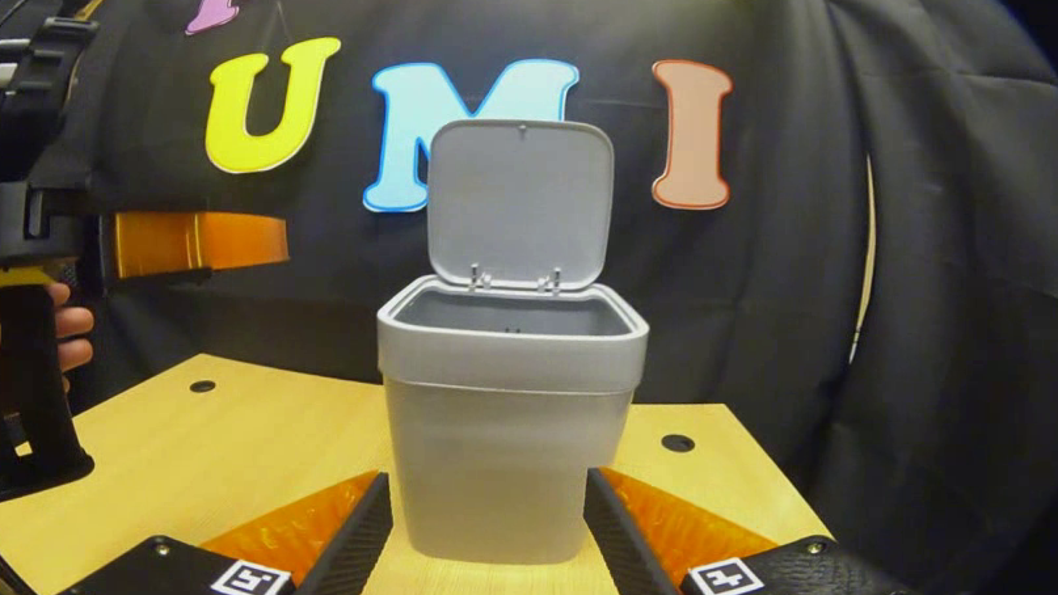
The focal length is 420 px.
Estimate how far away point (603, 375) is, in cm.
25.8
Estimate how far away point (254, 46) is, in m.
0.605
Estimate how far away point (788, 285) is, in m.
0.629
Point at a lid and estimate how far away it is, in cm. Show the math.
Pixel: (521, 171)
Endpoints: (429, 201), (610, 207)
Apparent size = √((610 - 429)² + (207 - 201)²) = 181 px
True size ≈ 19.2 cm
Depth = focal length × true size / apparent size = 420 × 19.2 / 181 = 44.6 cm
